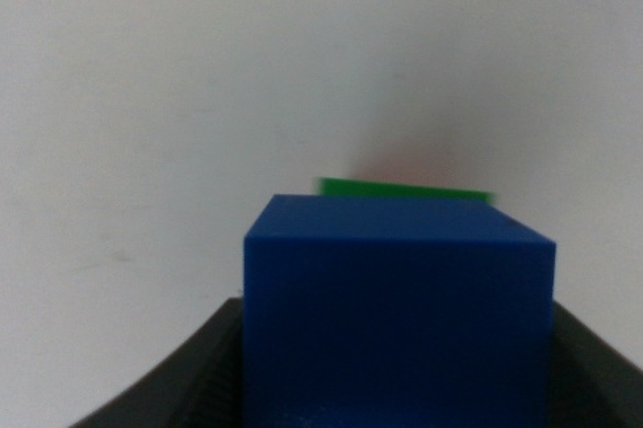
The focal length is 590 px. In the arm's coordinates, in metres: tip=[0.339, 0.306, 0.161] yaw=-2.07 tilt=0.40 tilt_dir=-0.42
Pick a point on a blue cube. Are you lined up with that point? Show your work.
Blue cube: at (397, 311)
Spot straight below the gripper: (384, 348)
Error right in the image ≈ 0.002 m
Error up in the image ≈ 0.007 m
Image right, in the arm's axes = (cos(yaw), sin(yaw)) = (cos(-2.07), sin(-2.07)) = (-0.479, -0.878)
Image up, in the arm's axes = (-sin(yaw), cos(yaw)) = (0.878, -0.479)
Move = error right × image right + error up × image up = 0.002 × (-0.479, -0.878) + 0.007 × (0.878, -0.479) = (0.005, -0.005) m
Goal = tip + move = (0.339, 0.306) + (0.005, -0.005) = (0.344, 0.301) m
Length of the move = √(0.005² + (-0.005)²) = 0.007 m
Lined up (within 0.02 m)? 0.007 < 0.02, so yes
